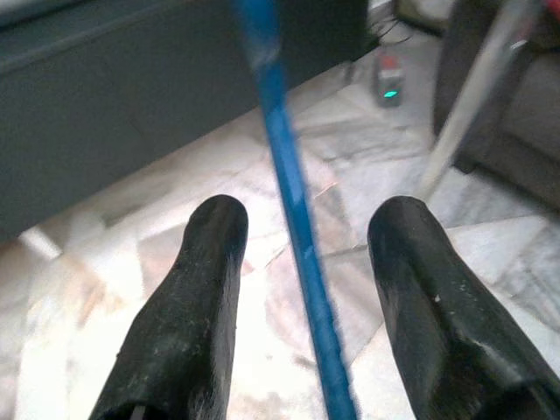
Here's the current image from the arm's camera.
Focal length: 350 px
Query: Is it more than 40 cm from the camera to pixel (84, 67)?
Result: Yes
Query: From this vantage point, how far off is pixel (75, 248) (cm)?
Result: 97 cm
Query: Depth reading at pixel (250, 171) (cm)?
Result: 107 cm
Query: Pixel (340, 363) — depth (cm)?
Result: 9 cm
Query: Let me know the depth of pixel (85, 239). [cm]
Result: 99 cm
